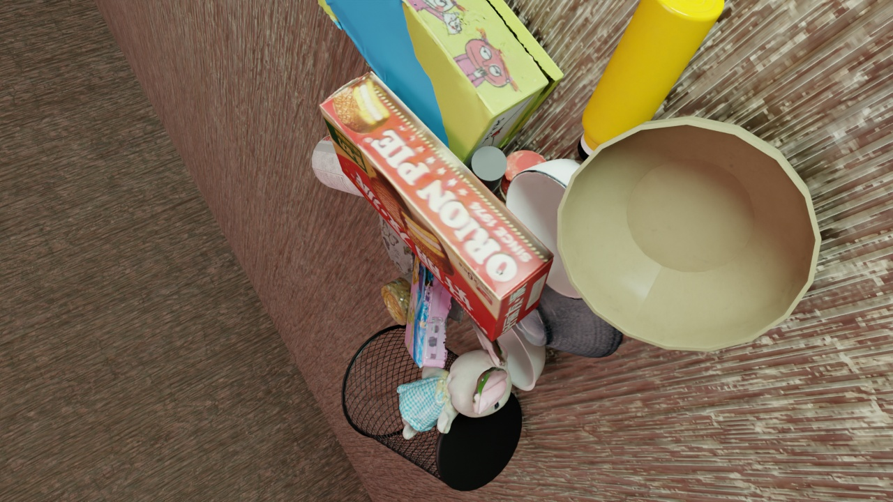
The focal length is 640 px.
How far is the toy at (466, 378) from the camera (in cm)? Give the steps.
Endpoints: (402, 435), (503, 355)
Real span ≈ 14.9 cm
Apparent span = sqrt((503 - 402)^2 + (435 - 355)^2) = 129 px
Depth = focal length * real span / apparent span = 640 * 14.9 / 129 = 73.9 cm
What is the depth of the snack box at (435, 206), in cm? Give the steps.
Endpoints: (339, 87), (534, 310)
Real span ≈ 26.0 cm
Apparent span = sqrt((534 - 339)^2 + (310 - 87)^2) = 296 px
Depth = focal length * real span / apparent span = 640 * 26.0 / 296 = 56.2 cm
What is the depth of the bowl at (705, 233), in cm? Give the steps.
Endpoints: (558, 236), (820, 236)
Real span ≈ 16.8 cm
Apparent span = 820 - 558 = 262 px
Depth = focal length * real span / apparent span = 640 * 16.8 / 262 = 41.0 cm
